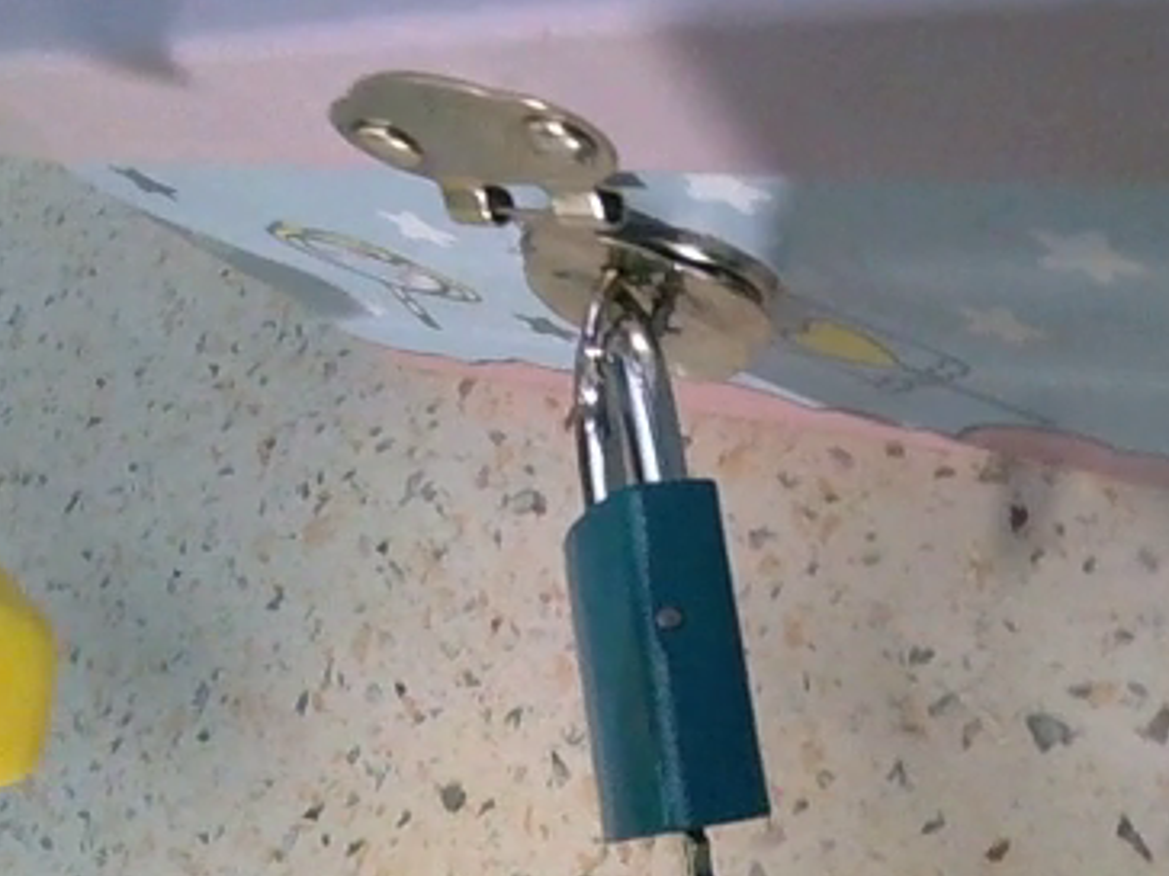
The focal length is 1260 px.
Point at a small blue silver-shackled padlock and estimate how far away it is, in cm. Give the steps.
Location: (647, 553)
Opposite edges: (605, 278), (689, 837)
Span in the image = √((689 - 605)² + (837 - 278)²) = 565 px
True span ≈ 4.1 cm
Depth = focal length · true span / span in the image = 1260 · 4.1 / 565 = 9.1 cm
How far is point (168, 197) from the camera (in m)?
0.12
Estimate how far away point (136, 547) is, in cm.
19.7
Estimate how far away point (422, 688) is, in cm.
15.7
